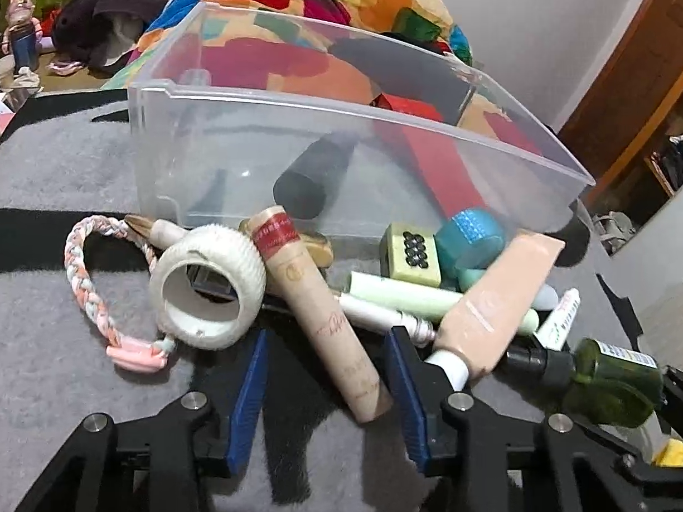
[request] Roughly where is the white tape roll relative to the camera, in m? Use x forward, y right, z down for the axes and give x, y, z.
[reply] (0.106, -0.044, 0.024)
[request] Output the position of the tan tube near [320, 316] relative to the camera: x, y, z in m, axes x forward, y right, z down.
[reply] (0.113, -0.003, 0.022)
